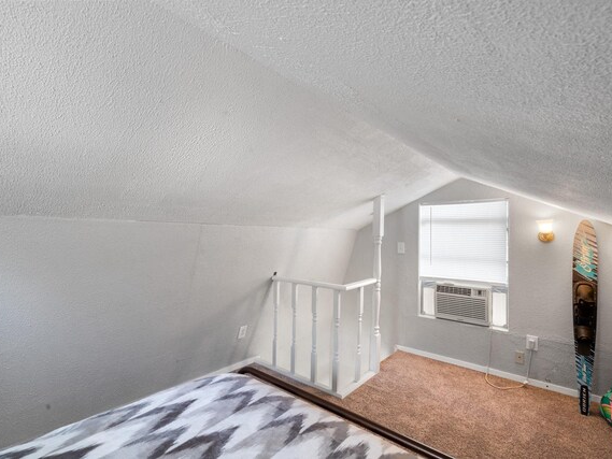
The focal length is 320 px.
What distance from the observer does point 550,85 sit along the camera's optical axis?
1.85 ft

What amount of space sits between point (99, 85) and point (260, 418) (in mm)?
1387

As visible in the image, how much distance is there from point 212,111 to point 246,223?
125 centimetres

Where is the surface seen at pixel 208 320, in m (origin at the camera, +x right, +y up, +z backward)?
(-0.82, -0.77, -2.72)

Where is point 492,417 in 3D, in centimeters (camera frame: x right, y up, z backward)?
(143, -144, -243)

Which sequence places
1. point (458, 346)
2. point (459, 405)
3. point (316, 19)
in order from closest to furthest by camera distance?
point (316, 19)
point (459, 405)
point (458, 346)

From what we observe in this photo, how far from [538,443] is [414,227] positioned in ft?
7.19

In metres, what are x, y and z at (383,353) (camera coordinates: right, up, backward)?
(0.94, -1.50, -3.86)

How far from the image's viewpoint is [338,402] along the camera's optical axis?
2.56 meters

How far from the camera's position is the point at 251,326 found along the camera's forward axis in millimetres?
3151

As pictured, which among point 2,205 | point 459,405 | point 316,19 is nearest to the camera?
point 316,19

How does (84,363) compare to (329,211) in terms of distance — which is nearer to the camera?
(84,363)

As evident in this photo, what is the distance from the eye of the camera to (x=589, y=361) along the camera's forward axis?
256 cm

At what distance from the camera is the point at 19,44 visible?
0.94 metres

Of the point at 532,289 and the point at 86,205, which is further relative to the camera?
the point at 532,289

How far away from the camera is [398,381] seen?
2984 mm

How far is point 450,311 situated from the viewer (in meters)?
3.46

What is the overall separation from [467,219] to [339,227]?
1.38m

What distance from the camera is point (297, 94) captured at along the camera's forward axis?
59.3 inches

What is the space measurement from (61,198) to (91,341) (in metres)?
0.98

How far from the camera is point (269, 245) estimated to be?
2.95 metres

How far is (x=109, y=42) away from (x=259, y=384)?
1531 mm
